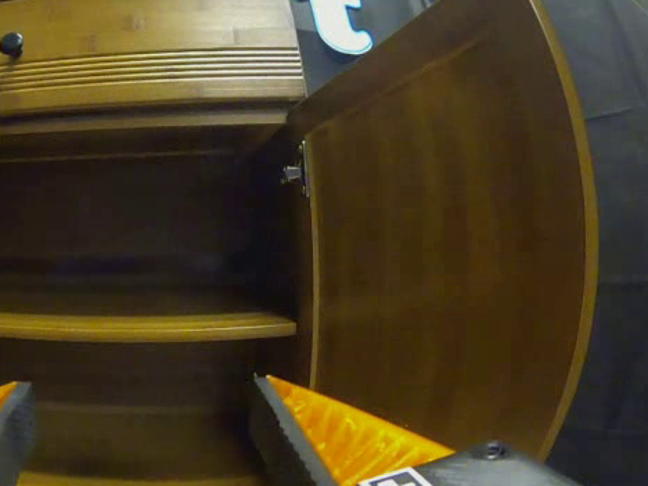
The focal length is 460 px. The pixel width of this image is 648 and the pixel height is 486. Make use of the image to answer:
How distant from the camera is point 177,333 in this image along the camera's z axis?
0.411 meters

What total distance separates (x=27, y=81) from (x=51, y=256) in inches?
18.33

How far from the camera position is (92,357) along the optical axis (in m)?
0.717

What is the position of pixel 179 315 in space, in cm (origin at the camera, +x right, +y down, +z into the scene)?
(-16.0, 9.6, 48.2)

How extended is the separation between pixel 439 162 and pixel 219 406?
73.8 centimetres

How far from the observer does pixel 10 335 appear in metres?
0.344

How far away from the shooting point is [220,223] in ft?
2.596

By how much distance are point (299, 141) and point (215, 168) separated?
41.6cm

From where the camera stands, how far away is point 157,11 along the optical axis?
36.3 centimetres

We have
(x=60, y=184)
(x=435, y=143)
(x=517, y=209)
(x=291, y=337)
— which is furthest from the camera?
(x=60, y=184)

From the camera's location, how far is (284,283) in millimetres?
515

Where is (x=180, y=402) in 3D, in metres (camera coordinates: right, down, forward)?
(-0.246, 0.356, 0.780)

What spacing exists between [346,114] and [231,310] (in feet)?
1.004

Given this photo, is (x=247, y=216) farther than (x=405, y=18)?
No

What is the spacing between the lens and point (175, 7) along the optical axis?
370 millimetres

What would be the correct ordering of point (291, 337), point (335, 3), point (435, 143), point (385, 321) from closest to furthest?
1. point (435, 143)
2. point (385, 321)
3. point (291, 337)
4. point (335, 3)

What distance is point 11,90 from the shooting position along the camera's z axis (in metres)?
0.312

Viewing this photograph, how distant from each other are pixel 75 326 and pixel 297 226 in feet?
0.818

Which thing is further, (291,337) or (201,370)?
(201,370)

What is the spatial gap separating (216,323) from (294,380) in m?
0.112

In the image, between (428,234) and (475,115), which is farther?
(428,234)

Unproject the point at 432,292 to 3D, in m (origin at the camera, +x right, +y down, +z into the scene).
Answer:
(0.068, 0.034, 0.265)

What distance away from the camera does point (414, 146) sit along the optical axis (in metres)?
0.268
